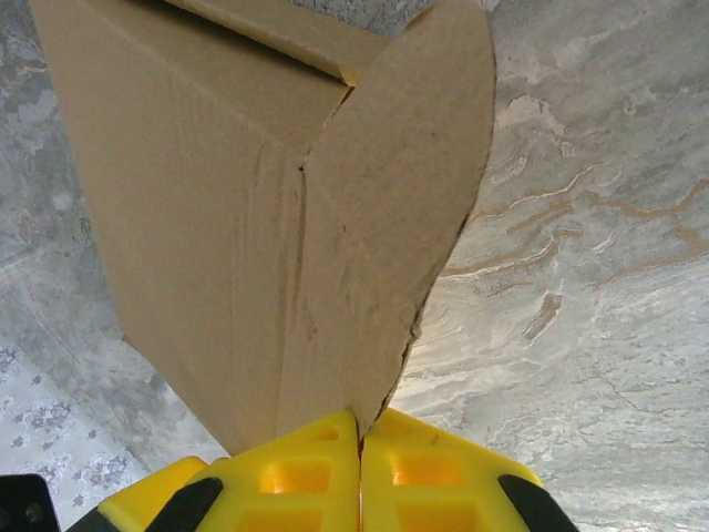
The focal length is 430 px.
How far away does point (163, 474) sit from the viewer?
0.586ft

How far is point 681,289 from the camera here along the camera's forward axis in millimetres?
128

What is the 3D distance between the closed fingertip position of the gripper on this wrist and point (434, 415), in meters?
0.138

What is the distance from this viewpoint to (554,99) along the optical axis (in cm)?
11.9

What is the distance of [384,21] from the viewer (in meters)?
0.131

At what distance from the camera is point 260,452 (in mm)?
72

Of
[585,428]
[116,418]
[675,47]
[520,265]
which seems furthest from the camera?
[116,418]

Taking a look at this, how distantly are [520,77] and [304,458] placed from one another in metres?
0.113

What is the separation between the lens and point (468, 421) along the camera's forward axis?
0.685 feet

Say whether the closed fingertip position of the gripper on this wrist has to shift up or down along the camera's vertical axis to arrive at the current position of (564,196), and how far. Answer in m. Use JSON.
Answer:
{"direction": "up", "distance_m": 0.057}

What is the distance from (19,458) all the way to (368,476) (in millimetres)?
730

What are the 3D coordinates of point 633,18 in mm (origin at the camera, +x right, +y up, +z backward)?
(66, 59, -102)

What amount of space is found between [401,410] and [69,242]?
0.946ft

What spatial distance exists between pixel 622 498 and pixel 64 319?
1.626ft

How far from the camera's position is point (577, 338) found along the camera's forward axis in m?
0.155

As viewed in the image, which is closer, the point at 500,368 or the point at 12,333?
the point at 500,368

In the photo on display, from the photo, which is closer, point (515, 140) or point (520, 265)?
point (515, 140)

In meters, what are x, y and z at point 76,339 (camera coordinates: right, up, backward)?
(-0.300, -0.079, -0.461)

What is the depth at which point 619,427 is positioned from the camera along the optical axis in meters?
0.165

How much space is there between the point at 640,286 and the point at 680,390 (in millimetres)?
43

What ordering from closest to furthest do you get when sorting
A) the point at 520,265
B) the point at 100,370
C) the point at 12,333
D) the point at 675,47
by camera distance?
the point at 675,47 < the point at 520,265 < the point at 100,370 < the point at 12,333

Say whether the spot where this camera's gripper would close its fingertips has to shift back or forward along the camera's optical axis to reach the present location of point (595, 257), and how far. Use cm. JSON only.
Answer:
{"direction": "forward", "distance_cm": 4.3}

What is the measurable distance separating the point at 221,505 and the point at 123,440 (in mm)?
652

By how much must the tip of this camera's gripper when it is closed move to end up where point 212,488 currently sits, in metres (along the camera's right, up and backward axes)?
(-0.022, 0.004, 0.032)

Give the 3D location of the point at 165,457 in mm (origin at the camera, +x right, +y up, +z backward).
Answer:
(-234, -234, -527)

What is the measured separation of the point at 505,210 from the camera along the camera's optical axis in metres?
0.143
